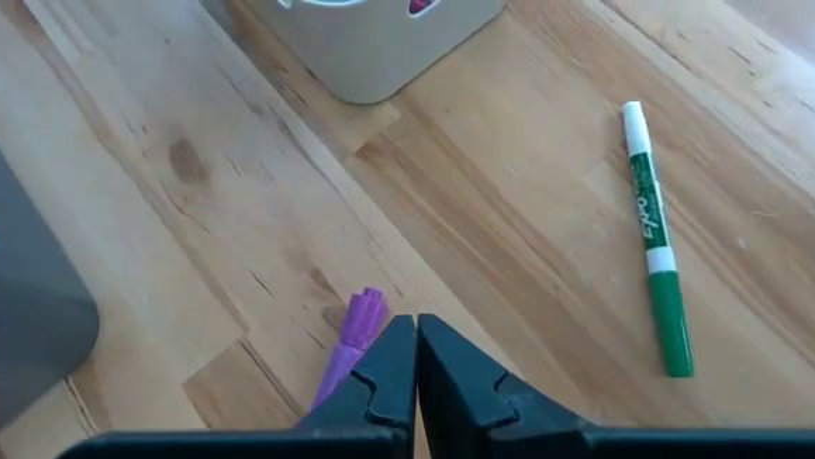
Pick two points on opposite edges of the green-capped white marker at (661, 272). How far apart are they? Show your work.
Actual span: about 13.6 cm
Endpoints: (632, 101), (679, 376)
Apparent span = sqrt((679 - 632)^2 + (376 - 101)^2) = 279 px
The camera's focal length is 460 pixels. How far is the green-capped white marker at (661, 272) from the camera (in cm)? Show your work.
Distance from the camera = focal length * actual span / apparent span = 460 * 13.6 / 279 = 22.4 cm
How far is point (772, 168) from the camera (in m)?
0.225
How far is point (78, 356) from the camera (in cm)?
22.7
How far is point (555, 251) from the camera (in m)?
0.224
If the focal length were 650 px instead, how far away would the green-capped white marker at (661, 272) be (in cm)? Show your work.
Distance from the camera = focal length * actual span / apparent span = 650 * 13.6 / 279 = 31.7 cm
